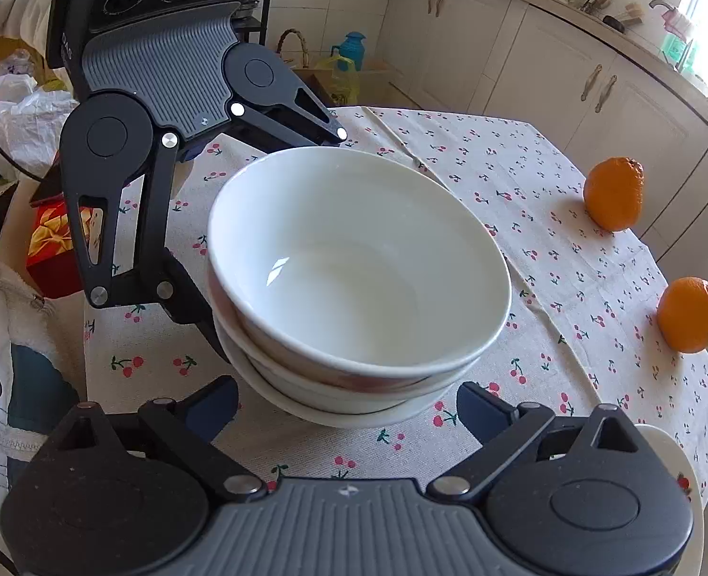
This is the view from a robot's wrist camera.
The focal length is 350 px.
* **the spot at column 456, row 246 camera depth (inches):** 5.4
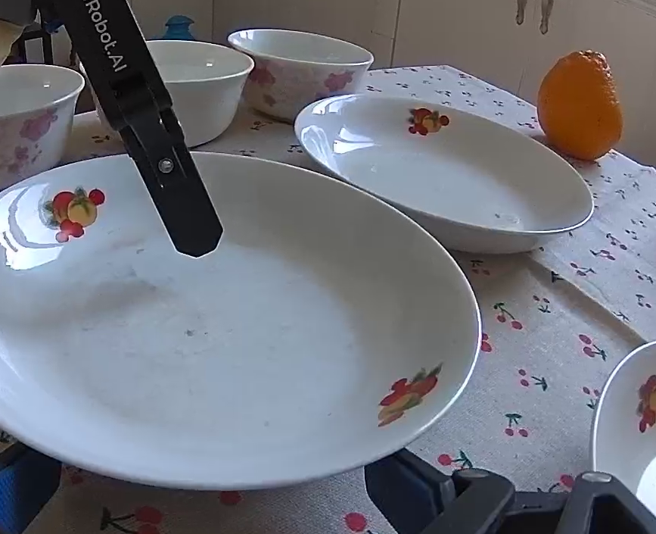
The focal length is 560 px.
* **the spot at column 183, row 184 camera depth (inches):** 6.9
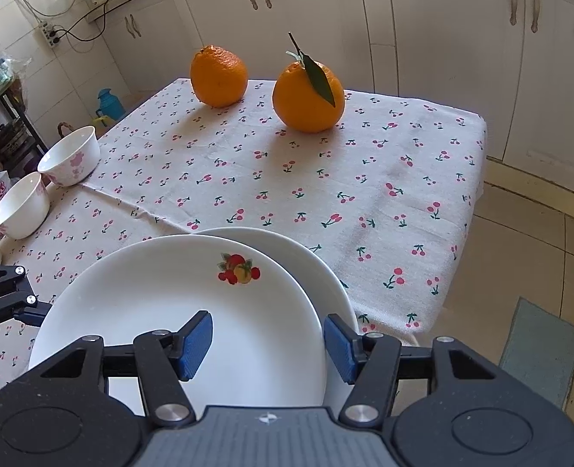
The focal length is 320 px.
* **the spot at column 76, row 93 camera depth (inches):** 58.5
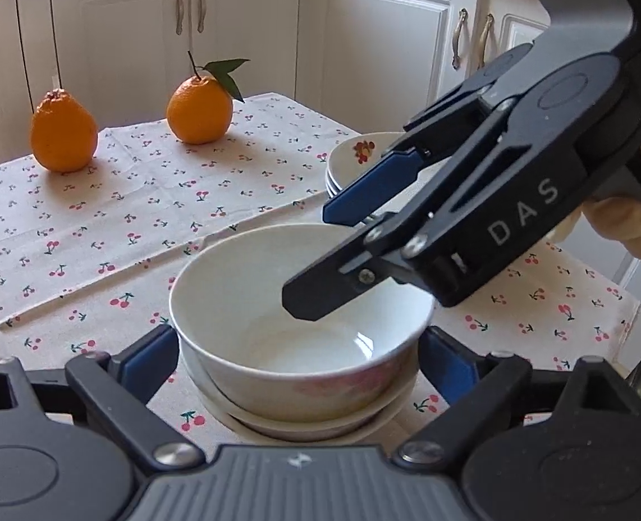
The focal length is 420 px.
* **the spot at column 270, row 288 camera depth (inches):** 7.5
